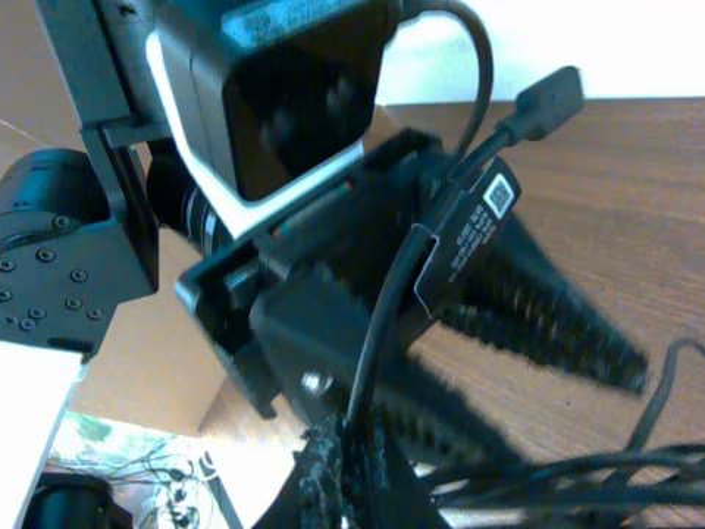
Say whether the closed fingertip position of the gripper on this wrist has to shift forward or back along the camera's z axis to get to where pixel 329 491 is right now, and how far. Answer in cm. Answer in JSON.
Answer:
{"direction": "back", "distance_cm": 3.1}

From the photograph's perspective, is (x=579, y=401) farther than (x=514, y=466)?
Yes

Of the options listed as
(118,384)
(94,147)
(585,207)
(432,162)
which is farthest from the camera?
(118,384)

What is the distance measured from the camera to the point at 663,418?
418 mm

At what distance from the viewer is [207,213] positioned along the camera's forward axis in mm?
179

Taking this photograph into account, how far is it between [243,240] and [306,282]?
2.7 cm

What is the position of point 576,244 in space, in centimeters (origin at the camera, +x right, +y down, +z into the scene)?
(26.4, -2.3, 55.5)

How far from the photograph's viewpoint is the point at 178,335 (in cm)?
94.9

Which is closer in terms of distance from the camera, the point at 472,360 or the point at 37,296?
the point at 37,296

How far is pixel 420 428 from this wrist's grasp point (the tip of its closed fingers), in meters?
0.023

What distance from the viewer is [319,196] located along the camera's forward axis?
14.6 cm

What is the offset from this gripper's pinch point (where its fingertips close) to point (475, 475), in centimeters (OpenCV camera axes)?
(2.7, 1.4, 1.5)

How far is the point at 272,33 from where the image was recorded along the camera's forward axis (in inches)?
3.57

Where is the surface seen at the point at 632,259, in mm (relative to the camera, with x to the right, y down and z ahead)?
(298, -5, 499)

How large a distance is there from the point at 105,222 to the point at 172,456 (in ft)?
8.539

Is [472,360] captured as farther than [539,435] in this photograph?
Yes

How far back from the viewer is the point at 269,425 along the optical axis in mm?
839

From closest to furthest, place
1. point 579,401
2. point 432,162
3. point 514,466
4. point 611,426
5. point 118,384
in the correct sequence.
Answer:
1. point 514,466
2. point 432,162
3. point 611,426
4. point 579,401
5. point 118,384

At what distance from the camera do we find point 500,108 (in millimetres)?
759

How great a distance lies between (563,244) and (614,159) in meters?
0.120

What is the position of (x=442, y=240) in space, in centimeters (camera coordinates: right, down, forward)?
(2.5, -0.7, 13.1)

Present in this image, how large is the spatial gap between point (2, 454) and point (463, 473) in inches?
9.08

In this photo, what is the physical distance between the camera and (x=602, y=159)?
578 millimetres

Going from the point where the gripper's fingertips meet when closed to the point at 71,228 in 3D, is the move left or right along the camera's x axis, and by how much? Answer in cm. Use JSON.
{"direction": "left", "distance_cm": 10.9}

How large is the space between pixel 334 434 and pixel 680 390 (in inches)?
17.96

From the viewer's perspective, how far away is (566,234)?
1.873 feet

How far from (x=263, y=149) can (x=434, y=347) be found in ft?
1.864
